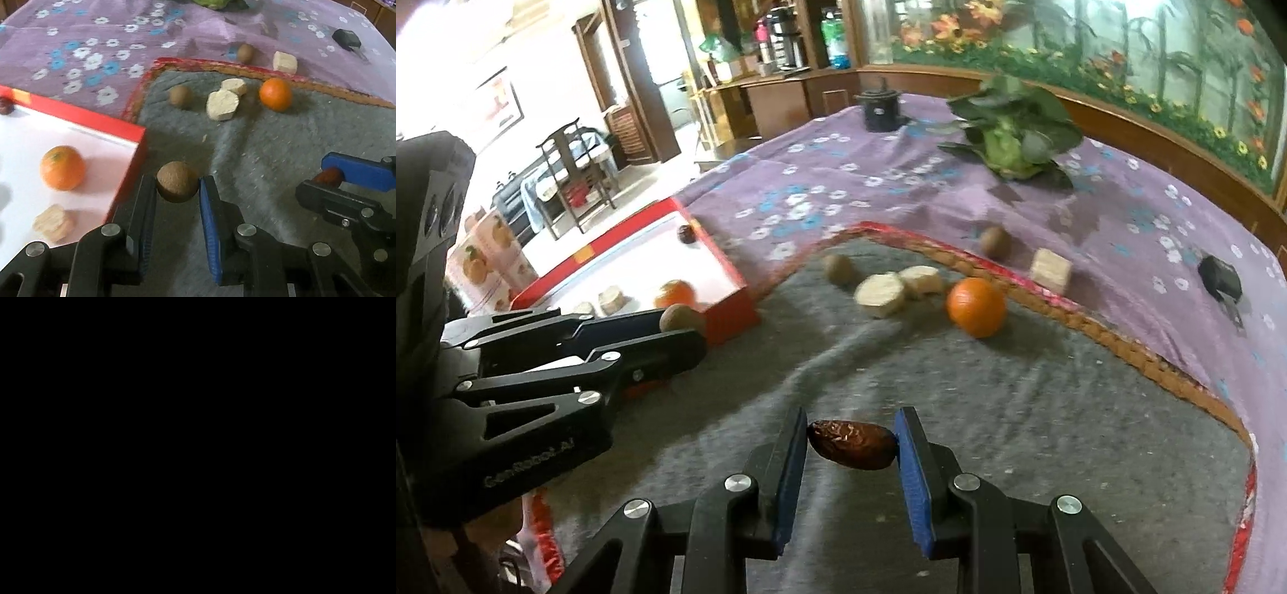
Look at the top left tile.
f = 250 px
Jaw opening for the small round brown kiwi-like fruit at 178,182? Use m.
0.021
